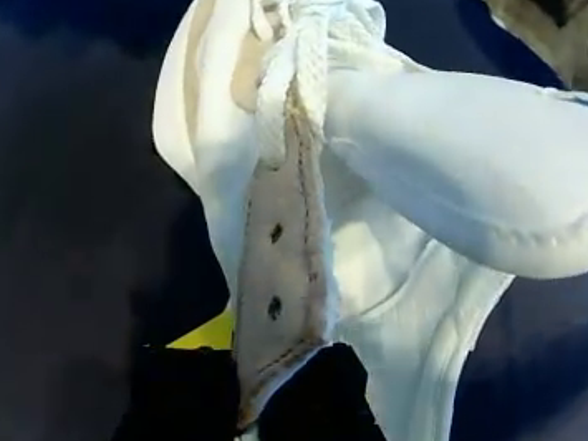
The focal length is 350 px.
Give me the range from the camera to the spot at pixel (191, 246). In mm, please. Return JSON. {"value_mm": 248}
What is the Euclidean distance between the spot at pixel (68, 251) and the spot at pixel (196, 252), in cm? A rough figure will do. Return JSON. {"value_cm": 11}
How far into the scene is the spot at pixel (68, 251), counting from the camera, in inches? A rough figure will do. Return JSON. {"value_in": 9}
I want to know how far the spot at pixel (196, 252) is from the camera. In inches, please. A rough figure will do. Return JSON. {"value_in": 10}
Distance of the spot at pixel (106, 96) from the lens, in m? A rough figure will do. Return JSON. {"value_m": 0.25}
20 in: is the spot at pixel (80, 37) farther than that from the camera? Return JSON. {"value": false}
